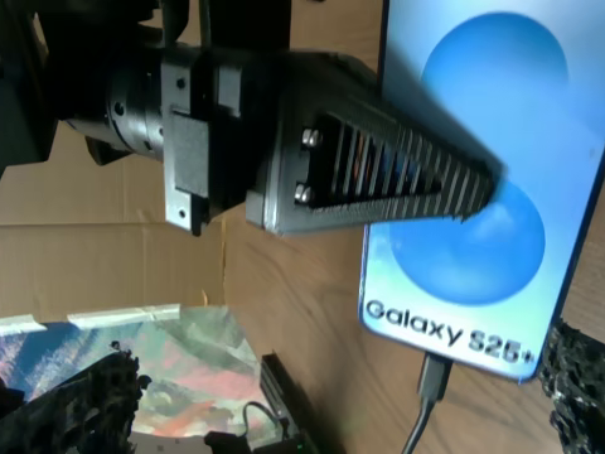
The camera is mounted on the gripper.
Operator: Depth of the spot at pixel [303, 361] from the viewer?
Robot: ~57.8 centimeters
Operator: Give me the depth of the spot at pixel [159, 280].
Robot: ~96.4 centimeters
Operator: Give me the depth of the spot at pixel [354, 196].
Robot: ~15.1 centimeters
